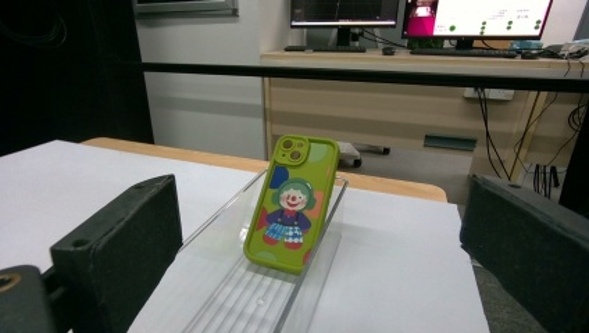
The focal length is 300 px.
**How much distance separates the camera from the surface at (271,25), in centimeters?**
Close to 156.4 centimeters.

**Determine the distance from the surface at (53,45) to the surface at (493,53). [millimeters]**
Around 1974 millimeters.

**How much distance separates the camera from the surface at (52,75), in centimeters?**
Its depth is about 136.9 centimeters.

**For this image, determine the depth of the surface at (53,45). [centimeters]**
The camera is 134.7 centimeters from the surface at (53,45).

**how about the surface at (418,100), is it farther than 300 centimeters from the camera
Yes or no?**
no

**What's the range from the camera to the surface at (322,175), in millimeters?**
Roughly 328 millimeters.

